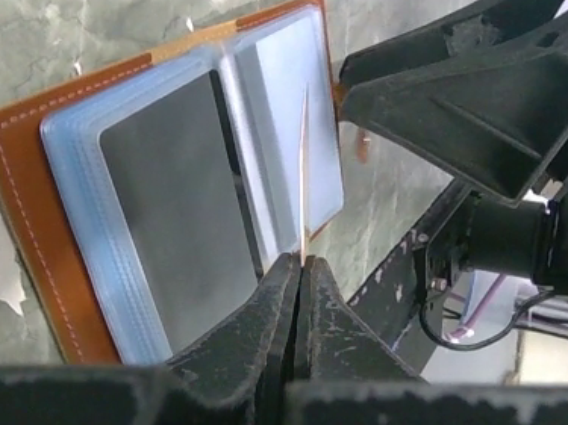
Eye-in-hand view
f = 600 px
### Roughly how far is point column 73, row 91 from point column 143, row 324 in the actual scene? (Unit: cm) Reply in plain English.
approx 7.1 cm

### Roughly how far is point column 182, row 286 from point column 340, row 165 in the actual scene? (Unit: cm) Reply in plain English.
approx 11.6 cm

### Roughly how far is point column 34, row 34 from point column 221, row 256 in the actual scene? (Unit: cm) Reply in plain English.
approx 9.3 cm

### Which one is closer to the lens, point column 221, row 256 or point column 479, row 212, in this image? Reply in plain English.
Point column 221, row 256 is closer.

